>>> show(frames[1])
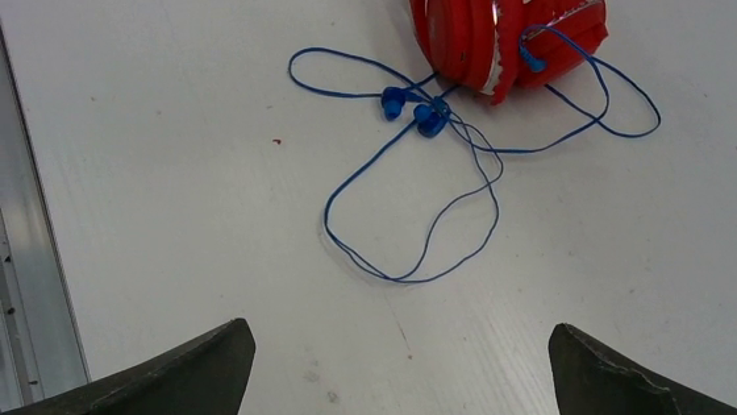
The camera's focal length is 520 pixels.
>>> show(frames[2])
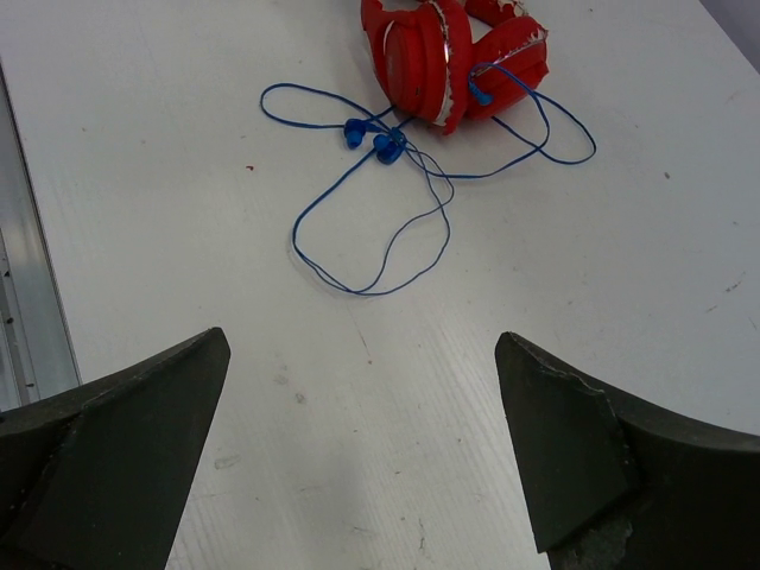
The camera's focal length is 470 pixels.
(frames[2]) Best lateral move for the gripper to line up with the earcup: right.
